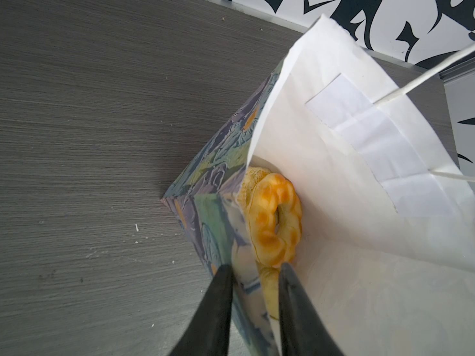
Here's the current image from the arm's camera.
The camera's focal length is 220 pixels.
The bag near (354, 169) sideways from the fingers: how far?
3.4 inches to the right
Depth reading at the bag near (354, 169)?
7.0 inches
